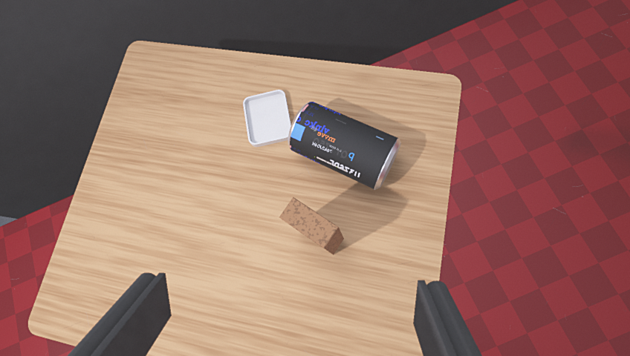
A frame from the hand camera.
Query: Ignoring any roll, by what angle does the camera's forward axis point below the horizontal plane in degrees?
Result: 73 degrees
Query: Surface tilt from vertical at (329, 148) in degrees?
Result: 54 degrees
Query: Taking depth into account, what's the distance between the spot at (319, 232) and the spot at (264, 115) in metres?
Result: 0.22 m
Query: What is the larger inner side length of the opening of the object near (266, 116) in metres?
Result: 0.07 m
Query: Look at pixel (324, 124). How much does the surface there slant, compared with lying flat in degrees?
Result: 4 degrees
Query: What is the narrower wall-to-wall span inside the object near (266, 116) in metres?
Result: 0.05 m
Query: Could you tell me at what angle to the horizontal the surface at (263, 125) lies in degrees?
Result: 0 degrees
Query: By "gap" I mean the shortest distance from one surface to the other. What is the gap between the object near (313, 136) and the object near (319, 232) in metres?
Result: 0.06 m
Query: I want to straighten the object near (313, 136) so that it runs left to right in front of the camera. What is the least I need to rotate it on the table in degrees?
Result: 28 degrees
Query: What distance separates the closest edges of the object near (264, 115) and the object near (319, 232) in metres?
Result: 0.11 m
